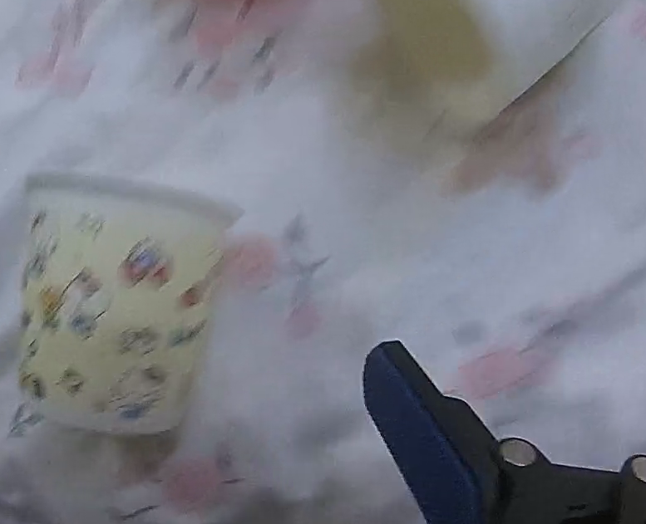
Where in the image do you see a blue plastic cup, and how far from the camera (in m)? I can't answer that: there isn't a blue plastic cup in the photo.
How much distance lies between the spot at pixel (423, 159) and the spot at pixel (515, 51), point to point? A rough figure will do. Approximately 0.06 m.
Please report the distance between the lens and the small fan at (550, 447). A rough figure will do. I don't see a small fan.
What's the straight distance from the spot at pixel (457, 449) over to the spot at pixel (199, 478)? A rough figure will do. ~0.11 m
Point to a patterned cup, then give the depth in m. (120, 304), 0.13 m
